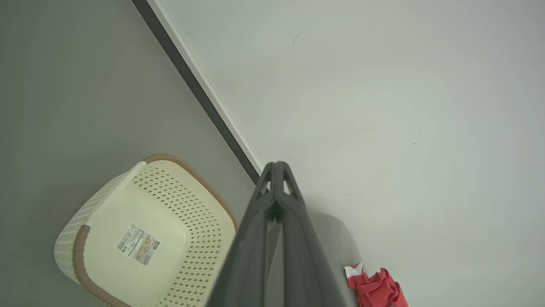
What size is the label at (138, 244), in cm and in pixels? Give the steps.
True size ~ 7.9 cm
Opposite edges: (122, 235), (153, 254)
Size in pixels = sqrt((153 - 122)**2 + (254 - 235)**2) = 36 px
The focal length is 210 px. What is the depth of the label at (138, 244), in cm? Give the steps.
Depth = focal length * true size / size in pixels = 210 * 7.9 / 36 = 46.1 cm
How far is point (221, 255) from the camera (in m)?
0.459
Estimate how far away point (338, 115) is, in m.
0.605
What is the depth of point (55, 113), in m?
0.346
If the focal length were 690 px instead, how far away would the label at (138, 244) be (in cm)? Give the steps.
Depth = focal length * true size / size in pixels = 690 * 7.9 / 36 = 151.4 cm
